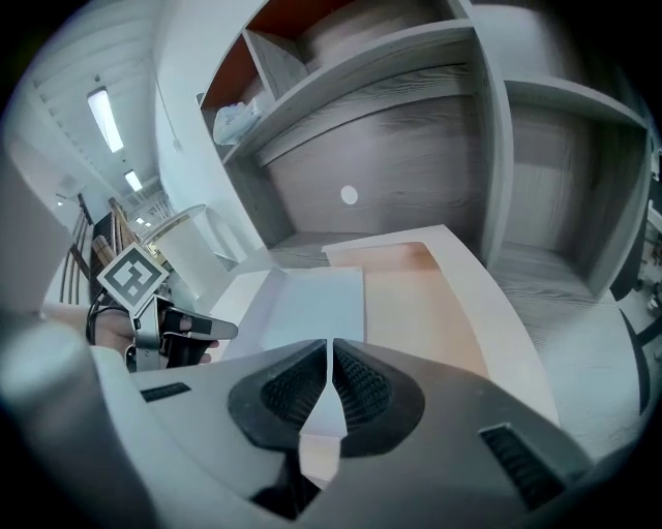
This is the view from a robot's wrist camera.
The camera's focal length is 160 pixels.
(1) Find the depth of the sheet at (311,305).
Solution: about 27.7cm
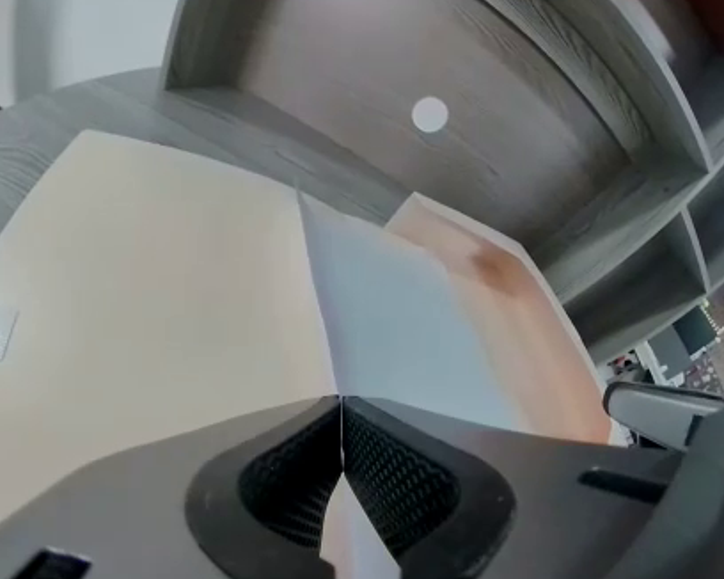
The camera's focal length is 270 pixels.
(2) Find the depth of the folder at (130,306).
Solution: about 10.6cm
